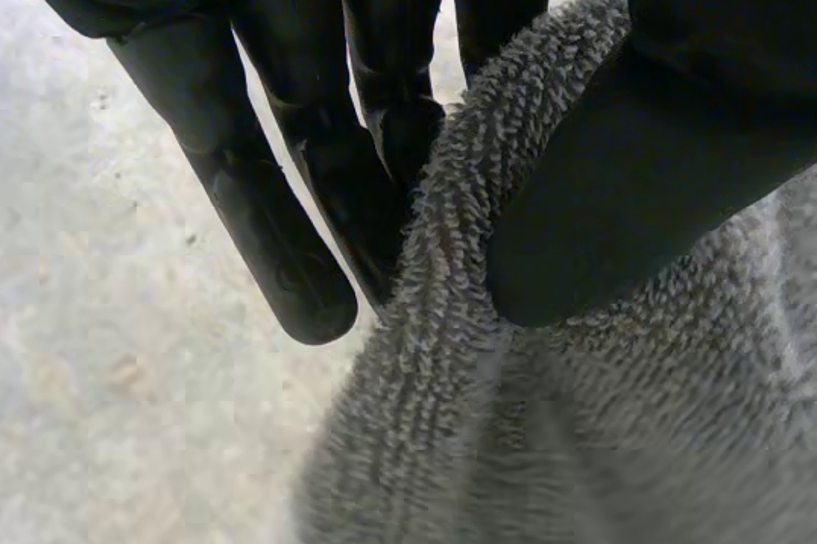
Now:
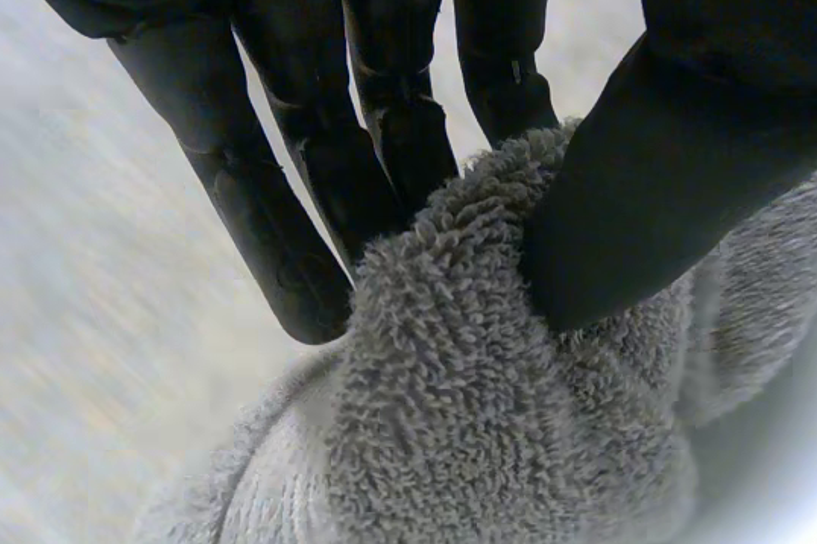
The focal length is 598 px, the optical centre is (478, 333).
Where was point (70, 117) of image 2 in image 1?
[237, 327]
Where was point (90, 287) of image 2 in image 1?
[234, 496]
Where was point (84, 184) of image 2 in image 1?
[241, 391]
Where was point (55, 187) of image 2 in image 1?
[215, 395]
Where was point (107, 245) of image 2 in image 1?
[255, 452]
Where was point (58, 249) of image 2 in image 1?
[209, 457]
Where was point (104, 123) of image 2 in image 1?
[266, 332]
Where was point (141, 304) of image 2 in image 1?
[281, 514]
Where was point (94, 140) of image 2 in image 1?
[256, 348]
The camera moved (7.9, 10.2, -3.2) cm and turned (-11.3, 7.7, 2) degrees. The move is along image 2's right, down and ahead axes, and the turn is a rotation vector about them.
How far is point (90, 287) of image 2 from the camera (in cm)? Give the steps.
In image 1: (234, 496)
Lens distortion: small
Without the rotation = (234, 496) rotated by (11.3, -7.7, -2) degrees = (149, 391)
Shift in y = 391 - 287 = 104 px
Pixels from centre = 391 - 333 = 58 px
Depth = (focal length * move down - pixels from centre * move ahead) / shift = (598 * 10.2 - 58 * (-3.2)) / 104 = (6099.6 - (-185.6)) / 104 = 6285.2 / 104 = 60.4 cm
